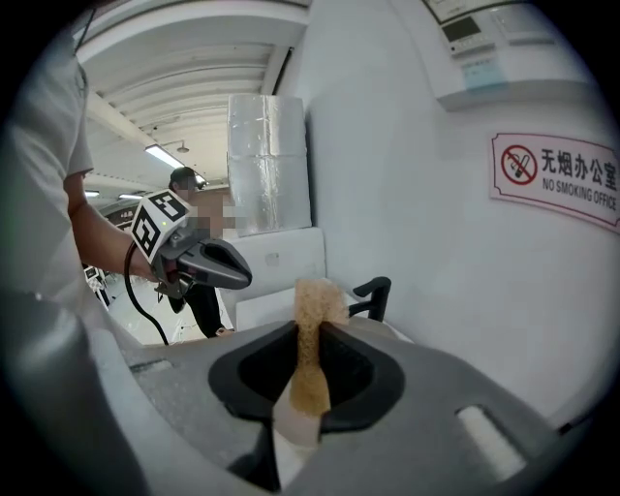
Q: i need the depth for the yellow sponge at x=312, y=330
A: ~3.9in.
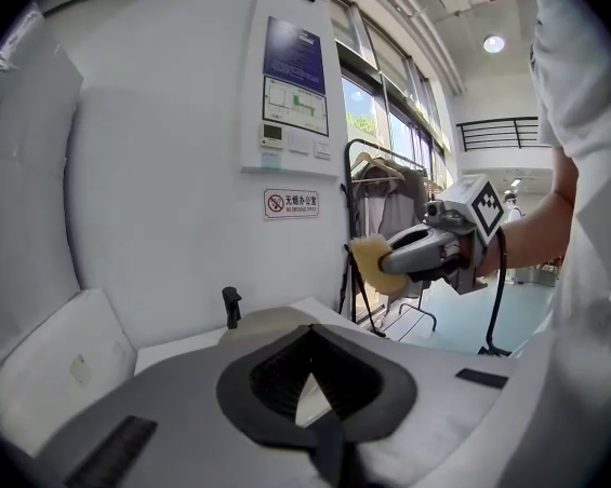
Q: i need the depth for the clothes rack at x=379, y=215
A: ~33.6in.
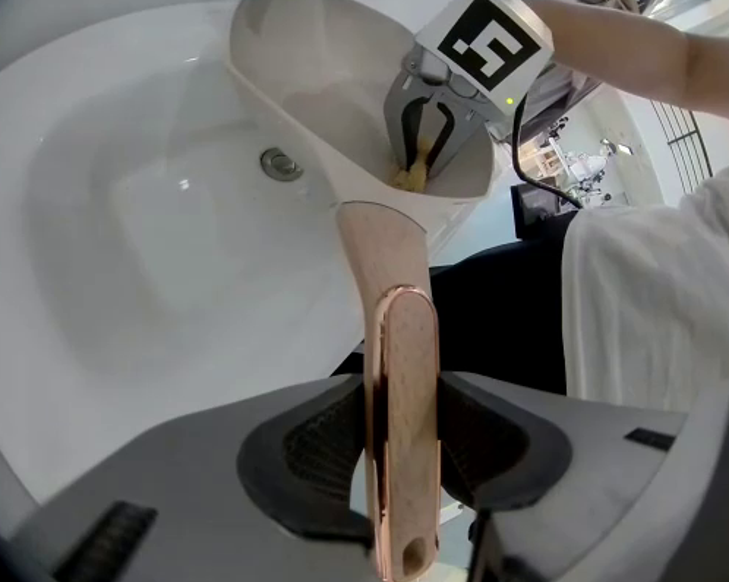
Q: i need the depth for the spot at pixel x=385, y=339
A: ~3.8in.
